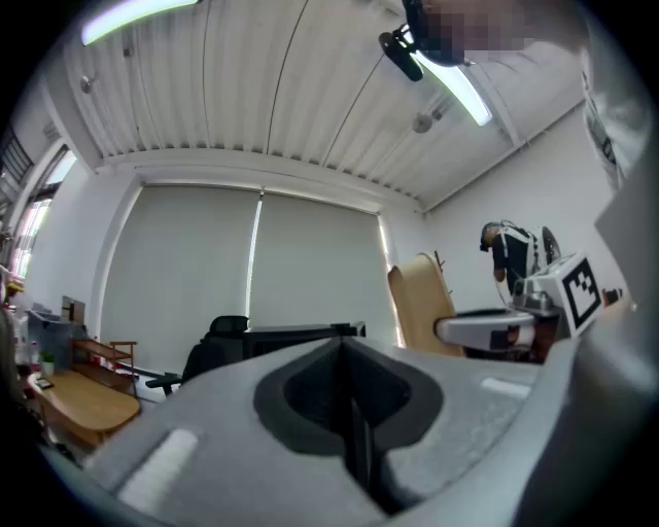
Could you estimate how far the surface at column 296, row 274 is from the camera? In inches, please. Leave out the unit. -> 67.5
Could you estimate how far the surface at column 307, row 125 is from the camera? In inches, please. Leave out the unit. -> 54.9
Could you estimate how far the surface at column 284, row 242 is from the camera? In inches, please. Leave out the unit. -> 70.2
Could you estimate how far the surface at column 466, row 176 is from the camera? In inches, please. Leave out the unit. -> 75.6
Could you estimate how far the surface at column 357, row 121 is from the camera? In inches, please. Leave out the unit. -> 54.6
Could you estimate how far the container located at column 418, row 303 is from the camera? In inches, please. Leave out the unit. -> 6.6
